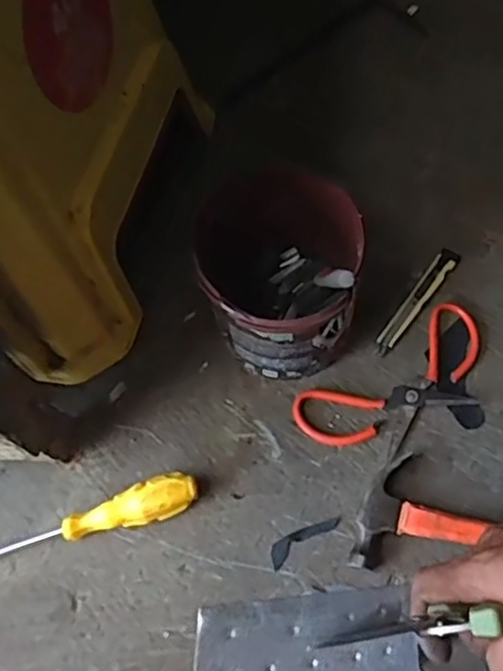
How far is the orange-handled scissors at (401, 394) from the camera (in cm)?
61.3
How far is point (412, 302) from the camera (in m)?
0.658
